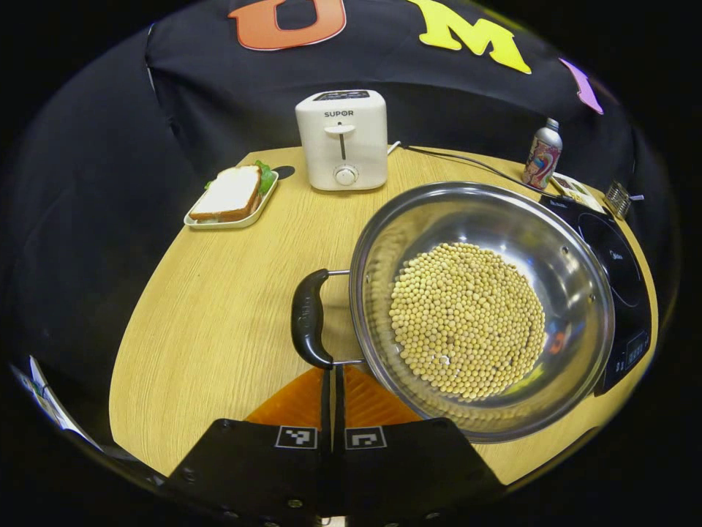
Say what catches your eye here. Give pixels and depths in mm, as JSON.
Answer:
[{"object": "pot", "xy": [480, 307], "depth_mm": 206}]

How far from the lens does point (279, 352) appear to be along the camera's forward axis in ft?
0.63

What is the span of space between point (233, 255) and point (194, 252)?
0.07 m

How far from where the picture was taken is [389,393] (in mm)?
102

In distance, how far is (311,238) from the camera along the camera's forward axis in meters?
0.29

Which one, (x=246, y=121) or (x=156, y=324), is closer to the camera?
(x=156, y=324)

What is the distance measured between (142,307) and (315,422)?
30.3 cm

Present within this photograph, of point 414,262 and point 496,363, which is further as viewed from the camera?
point 414,262

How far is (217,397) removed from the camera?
6.15 inches

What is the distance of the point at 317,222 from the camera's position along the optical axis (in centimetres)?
30.6

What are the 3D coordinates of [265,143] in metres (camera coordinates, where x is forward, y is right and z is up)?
(0.512, -0.219, 0.362)

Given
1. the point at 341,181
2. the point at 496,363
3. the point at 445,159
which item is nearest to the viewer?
the point at 496,363

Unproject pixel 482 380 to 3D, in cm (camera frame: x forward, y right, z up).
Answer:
(15.9, 11.8, -11.6)

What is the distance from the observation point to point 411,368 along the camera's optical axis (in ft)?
0.57

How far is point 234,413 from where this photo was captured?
14.7 centimetres

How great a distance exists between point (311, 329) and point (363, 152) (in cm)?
26.8

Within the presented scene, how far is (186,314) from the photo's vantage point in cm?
21.6

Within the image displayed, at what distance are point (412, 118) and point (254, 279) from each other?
532mm
